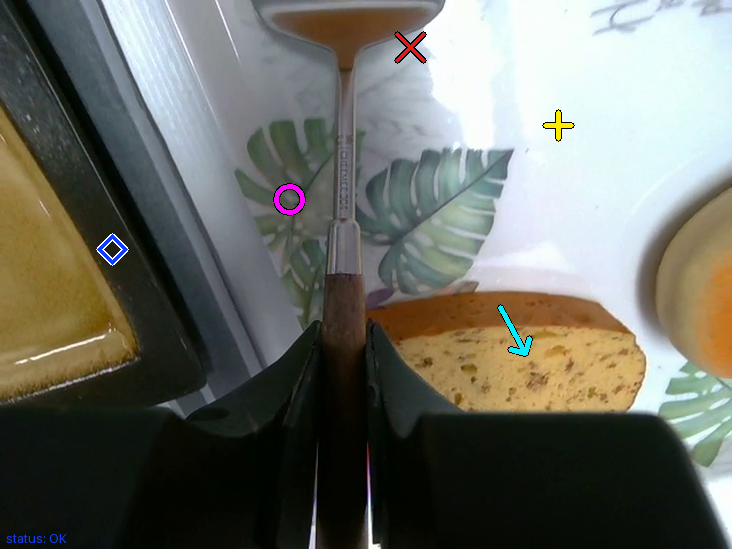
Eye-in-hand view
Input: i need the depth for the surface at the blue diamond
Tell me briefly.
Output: 161 millimeters.
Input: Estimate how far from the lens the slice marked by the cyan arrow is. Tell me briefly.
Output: Roughly 176 millimeters from the viewpoint.
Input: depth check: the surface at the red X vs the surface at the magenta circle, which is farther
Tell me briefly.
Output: Farther: the surface at the magenta circle
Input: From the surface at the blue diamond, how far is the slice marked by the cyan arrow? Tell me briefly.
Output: Roughly 160 millimeters.
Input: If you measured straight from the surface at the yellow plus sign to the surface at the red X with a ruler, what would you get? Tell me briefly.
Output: 59 millimeters or so.
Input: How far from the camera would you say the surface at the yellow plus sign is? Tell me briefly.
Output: 158 millimeters or so.
